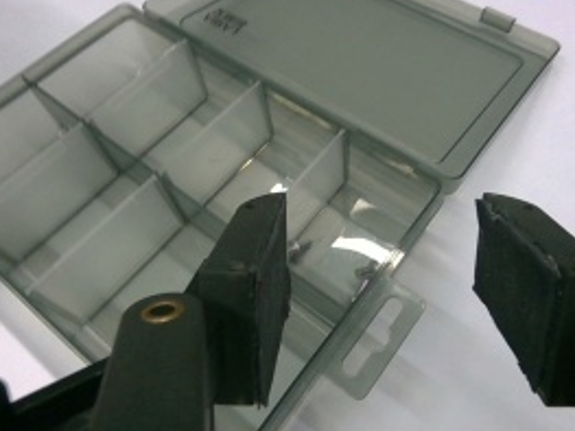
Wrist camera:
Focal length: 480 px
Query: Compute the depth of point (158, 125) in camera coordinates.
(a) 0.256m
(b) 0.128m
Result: a
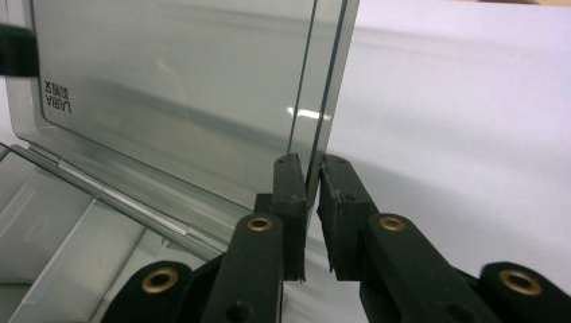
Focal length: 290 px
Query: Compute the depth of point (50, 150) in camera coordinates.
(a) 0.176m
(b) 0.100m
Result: a
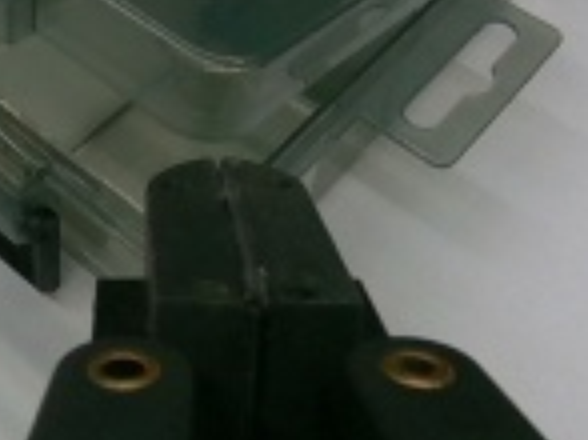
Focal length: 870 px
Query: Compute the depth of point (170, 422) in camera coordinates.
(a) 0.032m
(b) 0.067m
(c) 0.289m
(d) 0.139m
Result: b
